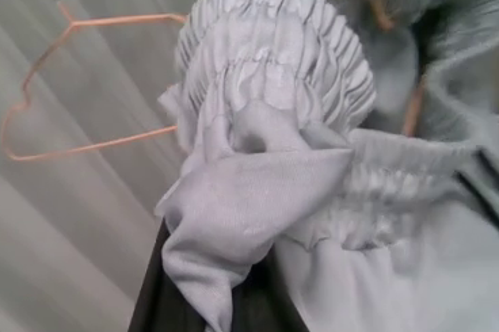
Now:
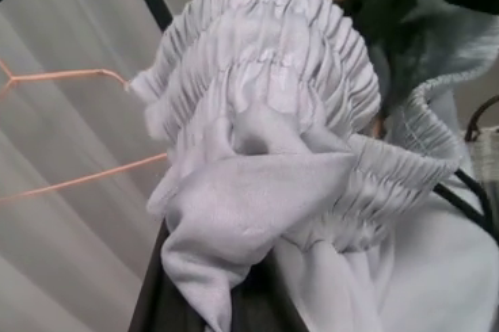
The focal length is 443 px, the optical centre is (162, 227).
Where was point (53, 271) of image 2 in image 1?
[91, 232]
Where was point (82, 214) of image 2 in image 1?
[122, 176]
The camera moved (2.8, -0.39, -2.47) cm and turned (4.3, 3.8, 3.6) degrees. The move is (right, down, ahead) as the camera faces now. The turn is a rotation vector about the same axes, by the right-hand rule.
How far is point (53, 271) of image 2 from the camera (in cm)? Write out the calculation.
Match in image 1: (91, 232)
Lens distortion: small
With the camera's turn undone = (91, 232) rotated by (-4.3, -3.8, -3.6) degrees = (62, 271)
Disparity in x = 62 - 53 = 9 px, too small to triangulate
Depth ≈ 120.9 cm
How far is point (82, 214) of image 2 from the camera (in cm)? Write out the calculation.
Match in image 1: (122, 176)
Lens distortion: small
With the camera's turn undone = (122, 176) rotated by (-4.3, -3.8, -3.6) degrees = (90, 213)
Disparity in x = 90 - 82 = 8 px, too small to triangulate
Depth ≈ 121.1 cm
